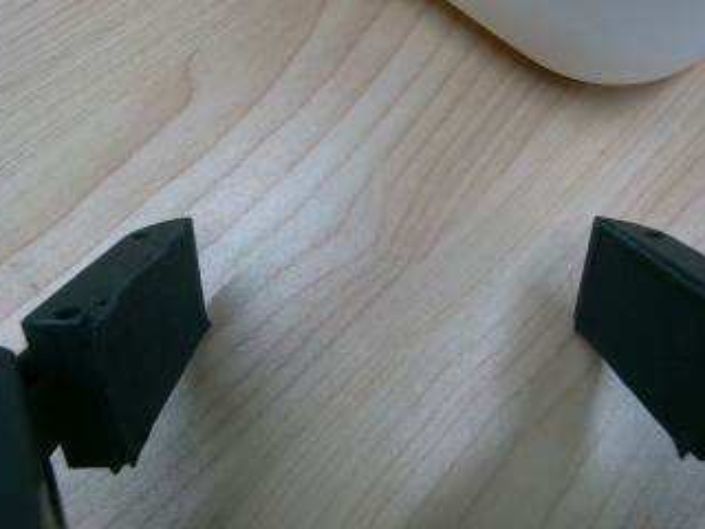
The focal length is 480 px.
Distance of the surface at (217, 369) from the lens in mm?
~99 millimeters.
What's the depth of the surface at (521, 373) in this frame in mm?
~98 millimeters.
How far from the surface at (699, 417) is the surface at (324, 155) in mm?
~92 millimeters.
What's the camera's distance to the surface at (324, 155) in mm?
~120 millimeters.
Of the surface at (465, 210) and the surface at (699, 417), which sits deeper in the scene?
The surface at (465, 210).
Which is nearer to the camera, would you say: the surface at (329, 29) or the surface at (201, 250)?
The surface at (201, 250).
